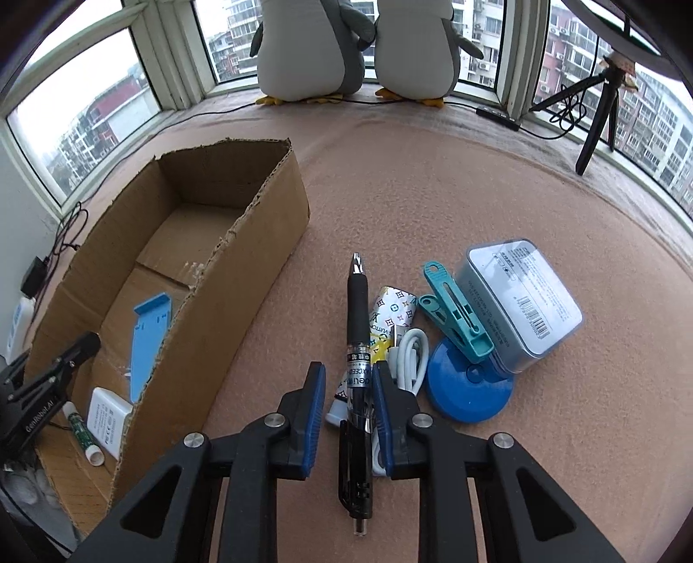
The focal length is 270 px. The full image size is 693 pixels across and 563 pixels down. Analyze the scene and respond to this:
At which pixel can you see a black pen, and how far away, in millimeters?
[357, 312], 131 millimeters

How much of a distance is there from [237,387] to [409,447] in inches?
4.28

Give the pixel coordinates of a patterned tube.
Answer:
(392, 312)

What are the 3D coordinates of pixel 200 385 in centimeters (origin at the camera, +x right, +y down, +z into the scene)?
(-7.1, 4.1, 11.1)

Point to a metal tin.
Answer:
(524, 299)

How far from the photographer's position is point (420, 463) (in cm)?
6.1

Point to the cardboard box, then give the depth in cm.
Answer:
(243, 277), 12.5 cm

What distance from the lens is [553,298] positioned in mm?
117

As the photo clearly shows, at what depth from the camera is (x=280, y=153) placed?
0.146m

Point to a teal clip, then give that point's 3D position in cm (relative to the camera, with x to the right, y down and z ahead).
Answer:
(455, 321), at (5.1, 1.0, 11.9)

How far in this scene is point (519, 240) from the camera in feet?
0.464

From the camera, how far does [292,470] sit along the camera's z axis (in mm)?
62

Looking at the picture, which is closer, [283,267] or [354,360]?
[354,360]

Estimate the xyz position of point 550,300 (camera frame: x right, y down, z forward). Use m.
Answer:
(0.112, 0.000, 0.116)

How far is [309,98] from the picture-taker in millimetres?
329

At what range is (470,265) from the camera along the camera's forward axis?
12.4 cm

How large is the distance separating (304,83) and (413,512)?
48.2 cm

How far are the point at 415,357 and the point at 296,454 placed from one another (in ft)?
0.261

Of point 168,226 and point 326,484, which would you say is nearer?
point 326,484

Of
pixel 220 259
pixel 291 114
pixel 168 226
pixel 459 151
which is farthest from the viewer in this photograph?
pixel 291 114

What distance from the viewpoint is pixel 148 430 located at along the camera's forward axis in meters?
0.076

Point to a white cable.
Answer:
[412,360]

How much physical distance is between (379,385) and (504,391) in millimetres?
72
